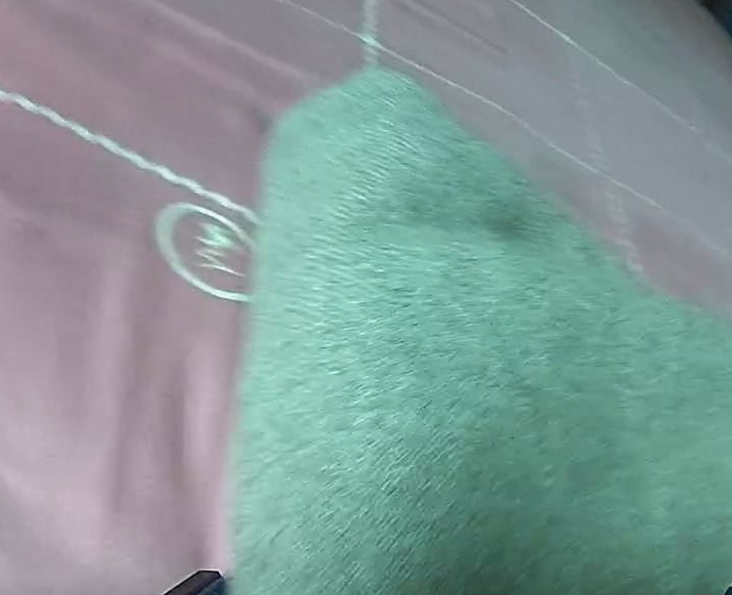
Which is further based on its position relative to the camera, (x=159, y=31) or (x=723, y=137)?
(x=723, y=137)

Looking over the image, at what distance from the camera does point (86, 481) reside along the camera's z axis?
0.412ft

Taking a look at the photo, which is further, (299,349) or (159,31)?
(159,31)

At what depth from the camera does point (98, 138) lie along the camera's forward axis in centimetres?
18.6

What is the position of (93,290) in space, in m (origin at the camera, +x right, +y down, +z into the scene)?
(-0.058, -0.003, 0.155)

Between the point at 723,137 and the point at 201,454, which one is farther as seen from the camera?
the point at 723,137

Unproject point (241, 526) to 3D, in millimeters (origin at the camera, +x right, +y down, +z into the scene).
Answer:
(-23, 41, 134)

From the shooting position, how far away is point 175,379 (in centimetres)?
15.2

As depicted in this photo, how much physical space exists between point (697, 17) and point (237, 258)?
3.737 ft

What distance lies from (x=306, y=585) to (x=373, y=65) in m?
0.220

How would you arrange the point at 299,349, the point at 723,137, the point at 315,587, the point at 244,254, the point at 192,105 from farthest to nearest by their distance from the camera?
the point at 723,137 > the point at 192,105 > the point at 244,254 > the point at 299,349 > the point at 315,587

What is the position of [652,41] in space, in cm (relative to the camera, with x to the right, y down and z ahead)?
(26.3, -25.3, 67.1)

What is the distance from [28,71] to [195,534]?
131mm

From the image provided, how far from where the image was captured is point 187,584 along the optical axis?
0.392 feet

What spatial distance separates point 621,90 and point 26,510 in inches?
18.32

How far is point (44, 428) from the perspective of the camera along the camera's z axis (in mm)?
128

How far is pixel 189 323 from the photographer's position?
165 millimetres

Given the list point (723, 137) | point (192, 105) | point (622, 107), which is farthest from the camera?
point (723, 137)

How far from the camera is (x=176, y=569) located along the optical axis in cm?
12.5

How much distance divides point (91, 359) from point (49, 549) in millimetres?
41

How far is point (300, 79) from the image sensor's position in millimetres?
258

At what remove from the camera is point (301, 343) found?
0.158 metres

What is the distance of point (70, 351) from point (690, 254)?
320mm
